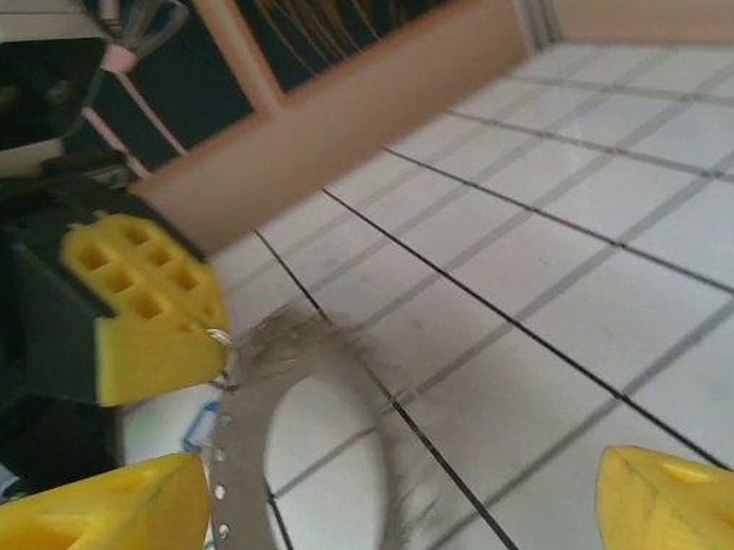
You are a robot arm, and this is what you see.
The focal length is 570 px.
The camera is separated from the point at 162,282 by 19.0 cm.
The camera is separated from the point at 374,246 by 56.9 cm.
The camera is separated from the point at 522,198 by 52.0 cm.
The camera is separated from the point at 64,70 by 17.0 cm.
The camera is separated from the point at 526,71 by 76.2 cm.
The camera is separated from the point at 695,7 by 62.8 cm.
